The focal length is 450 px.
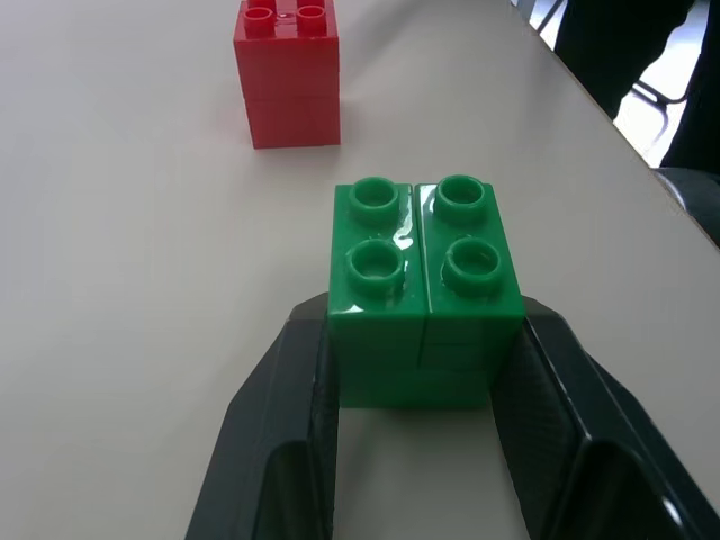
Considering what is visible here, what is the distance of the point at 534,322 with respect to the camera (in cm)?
7.5

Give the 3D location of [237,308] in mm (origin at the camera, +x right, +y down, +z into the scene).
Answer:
(-31, 9, 111)

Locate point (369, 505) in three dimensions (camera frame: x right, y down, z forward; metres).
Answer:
(0.002, 0.044, 0.082)

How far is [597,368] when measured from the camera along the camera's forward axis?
0.216 ft

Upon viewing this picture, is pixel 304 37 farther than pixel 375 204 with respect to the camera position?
Yes

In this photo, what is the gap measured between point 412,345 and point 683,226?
0.362 ft

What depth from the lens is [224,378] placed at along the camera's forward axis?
0.098 m

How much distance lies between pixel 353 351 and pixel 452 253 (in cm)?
2.5

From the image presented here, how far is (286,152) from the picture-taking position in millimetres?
157

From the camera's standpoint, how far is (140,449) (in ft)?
0.297

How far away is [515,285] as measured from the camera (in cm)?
7.6

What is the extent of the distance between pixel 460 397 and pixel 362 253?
0.123 feet

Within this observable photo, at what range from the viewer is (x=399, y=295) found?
2.94 inches

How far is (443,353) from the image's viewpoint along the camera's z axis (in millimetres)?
80

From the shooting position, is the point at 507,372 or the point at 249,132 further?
the point at 249,132

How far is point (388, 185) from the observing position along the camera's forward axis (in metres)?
0.087

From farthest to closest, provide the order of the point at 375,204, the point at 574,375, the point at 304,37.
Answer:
the point at 304,37
the point at 375,204
the point at 574,375

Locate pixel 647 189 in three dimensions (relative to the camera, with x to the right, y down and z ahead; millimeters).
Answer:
(96, -27, 146)

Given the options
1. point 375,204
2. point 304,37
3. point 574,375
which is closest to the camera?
point 574,375

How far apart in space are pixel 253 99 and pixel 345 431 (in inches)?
4.39

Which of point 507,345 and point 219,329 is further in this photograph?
point 219,329

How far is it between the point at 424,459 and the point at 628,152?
0.138m

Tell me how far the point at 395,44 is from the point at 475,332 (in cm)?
18.0
